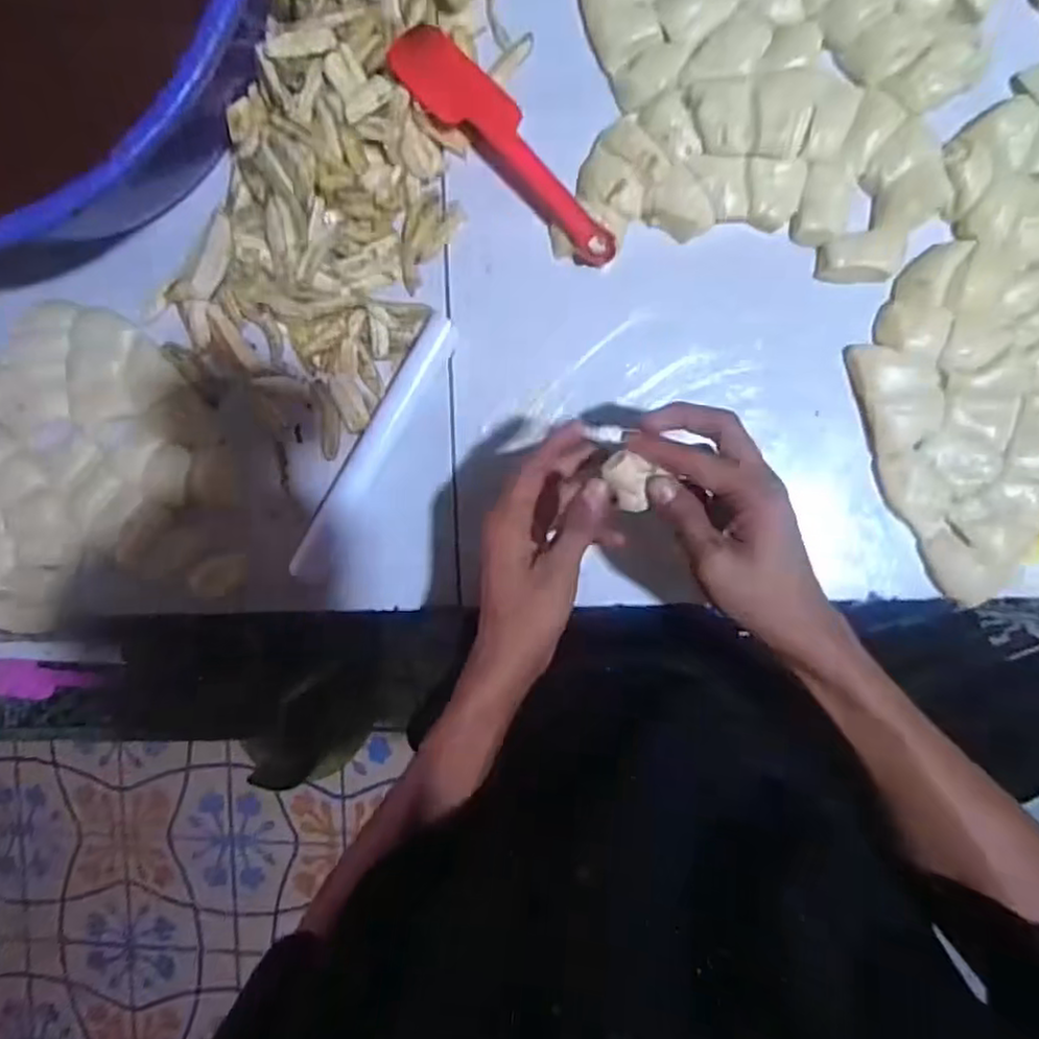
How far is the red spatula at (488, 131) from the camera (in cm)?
48.9
